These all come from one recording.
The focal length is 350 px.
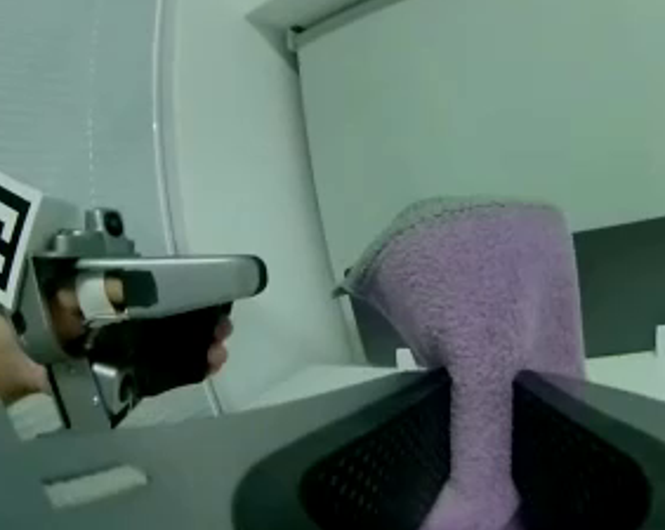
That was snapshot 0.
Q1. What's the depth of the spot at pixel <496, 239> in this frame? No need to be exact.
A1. Approx. 4 inches

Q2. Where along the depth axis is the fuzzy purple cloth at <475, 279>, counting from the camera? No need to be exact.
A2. Approx. 4 inches

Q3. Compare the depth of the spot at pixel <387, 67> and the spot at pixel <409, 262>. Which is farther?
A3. The spot at pixel <387, 67>

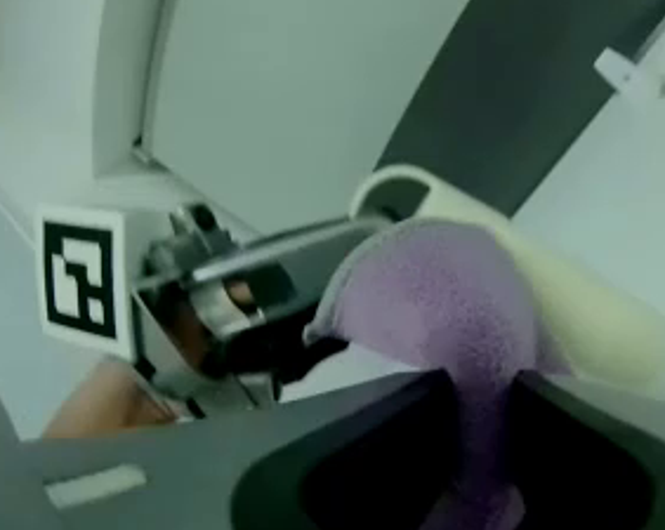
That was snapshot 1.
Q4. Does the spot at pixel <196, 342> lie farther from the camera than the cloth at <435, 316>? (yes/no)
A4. Yes

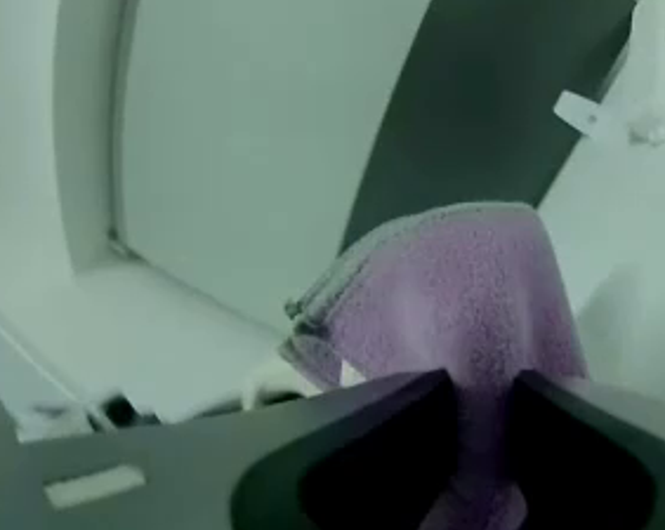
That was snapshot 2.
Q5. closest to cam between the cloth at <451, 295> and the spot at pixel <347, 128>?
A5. The cloth at <451, 295>

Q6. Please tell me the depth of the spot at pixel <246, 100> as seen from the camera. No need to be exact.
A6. Approx. 29 inches

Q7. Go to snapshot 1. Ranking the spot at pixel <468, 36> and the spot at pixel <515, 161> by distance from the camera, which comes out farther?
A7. The spot at pixel <515, 161>

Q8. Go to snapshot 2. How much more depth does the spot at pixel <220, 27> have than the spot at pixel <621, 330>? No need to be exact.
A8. Approx. 18 inches

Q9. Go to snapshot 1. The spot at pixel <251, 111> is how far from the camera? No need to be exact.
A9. Approx. 34 inches

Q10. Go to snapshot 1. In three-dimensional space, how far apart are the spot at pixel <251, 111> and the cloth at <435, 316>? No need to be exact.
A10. Approx. 35 inches

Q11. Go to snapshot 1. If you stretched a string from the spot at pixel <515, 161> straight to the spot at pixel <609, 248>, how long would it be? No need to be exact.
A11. Approx. 11 inches

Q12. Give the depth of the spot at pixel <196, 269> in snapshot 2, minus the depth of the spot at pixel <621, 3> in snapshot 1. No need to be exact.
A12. 31 inches

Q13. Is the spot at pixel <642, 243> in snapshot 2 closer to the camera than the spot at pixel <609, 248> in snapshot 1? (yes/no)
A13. Yes

